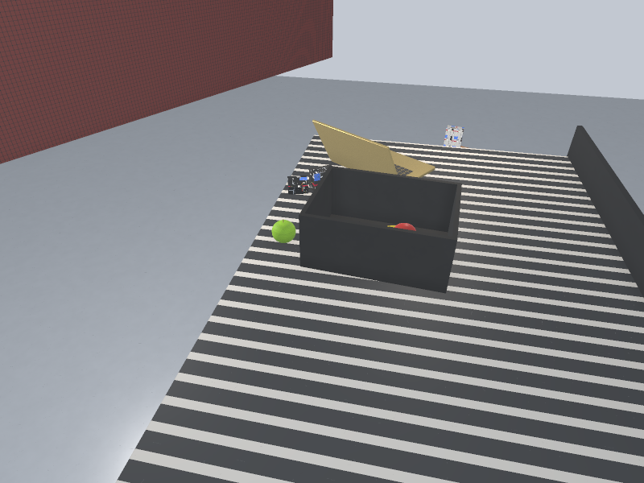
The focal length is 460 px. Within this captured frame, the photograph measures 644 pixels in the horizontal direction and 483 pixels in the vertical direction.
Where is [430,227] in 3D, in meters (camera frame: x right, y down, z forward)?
(0.338, -0.044, 1.427)

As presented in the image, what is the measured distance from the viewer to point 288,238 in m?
1.341

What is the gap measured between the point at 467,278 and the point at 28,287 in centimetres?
235.8

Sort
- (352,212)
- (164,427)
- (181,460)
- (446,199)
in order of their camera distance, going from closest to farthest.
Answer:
(181,460)
(164,427)
(446,199)
(352,212)

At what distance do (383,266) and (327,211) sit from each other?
0.322 meters

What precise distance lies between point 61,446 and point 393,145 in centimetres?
178.2

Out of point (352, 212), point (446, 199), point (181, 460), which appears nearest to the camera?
point (181, 460)

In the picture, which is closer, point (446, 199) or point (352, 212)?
point (446, 199)

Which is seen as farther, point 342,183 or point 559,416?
point 342,183

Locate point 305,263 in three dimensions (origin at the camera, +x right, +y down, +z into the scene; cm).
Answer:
(-4.6, 6.2, 127.0)

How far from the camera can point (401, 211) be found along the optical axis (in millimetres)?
1423

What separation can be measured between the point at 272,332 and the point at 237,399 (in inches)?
7.62

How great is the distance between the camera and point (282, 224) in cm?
133.9

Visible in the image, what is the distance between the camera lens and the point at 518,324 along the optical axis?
1.102 metres

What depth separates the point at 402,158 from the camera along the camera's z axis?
72.10 inches

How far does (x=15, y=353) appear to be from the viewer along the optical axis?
2.116 metres

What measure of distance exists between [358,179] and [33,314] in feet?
6.284

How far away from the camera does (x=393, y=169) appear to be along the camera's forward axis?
155.5 centimetres

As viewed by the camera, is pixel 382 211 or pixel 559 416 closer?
pixel 559 416

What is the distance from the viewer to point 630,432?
0.872 m

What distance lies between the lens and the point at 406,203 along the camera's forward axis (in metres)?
1.402

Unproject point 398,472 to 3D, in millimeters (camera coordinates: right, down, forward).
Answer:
(134, 409, 807)

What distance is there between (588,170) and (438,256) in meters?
0.890
